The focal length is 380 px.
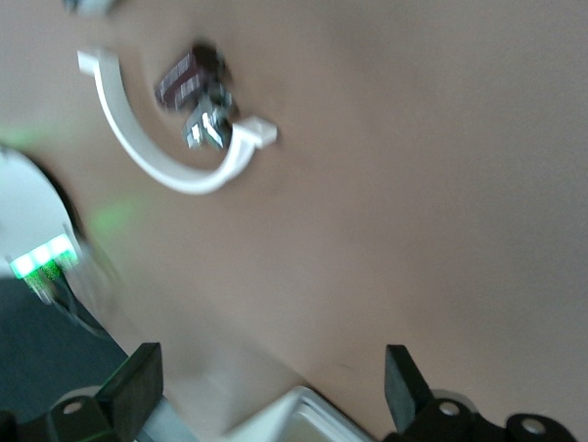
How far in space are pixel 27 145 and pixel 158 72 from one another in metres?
0.291

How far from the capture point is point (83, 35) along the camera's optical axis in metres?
0.349

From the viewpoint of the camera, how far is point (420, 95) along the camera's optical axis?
0.236m

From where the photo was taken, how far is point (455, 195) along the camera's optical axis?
0.844ft

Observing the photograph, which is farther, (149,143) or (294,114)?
(149,143)

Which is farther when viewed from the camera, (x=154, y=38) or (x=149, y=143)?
(x=149, y=143)

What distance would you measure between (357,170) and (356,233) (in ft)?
0.190

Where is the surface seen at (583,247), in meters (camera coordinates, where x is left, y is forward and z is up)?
(-0.182, 0.235, -0.017)

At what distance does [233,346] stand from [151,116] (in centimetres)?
31.4

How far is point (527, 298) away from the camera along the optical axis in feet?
0.885

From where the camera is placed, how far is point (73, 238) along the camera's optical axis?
546mm

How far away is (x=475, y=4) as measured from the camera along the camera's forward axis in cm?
19.9

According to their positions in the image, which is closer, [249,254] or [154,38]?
[154,38]

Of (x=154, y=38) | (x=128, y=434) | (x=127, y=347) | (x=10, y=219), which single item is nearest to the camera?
(x=128, y=434)

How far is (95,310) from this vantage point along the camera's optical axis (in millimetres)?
694

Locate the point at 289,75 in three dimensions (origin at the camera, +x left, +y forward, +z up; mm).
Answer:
(3, 272, 104)

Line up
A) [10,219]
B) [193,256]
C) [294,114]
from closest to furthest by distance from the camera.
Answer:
1. [294,114]
2. [193,256]
3. [10,219]

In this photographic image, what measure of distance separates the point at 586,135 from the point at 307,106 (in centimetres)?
17.1

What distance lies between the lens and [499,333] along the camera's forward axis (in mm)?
297

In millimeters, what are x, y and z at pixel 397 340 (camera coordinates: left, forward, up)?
(-98, 356, -113)

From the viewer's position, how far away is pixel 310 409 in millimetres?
459

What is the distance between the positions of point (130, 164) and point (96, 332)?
1.637 feet
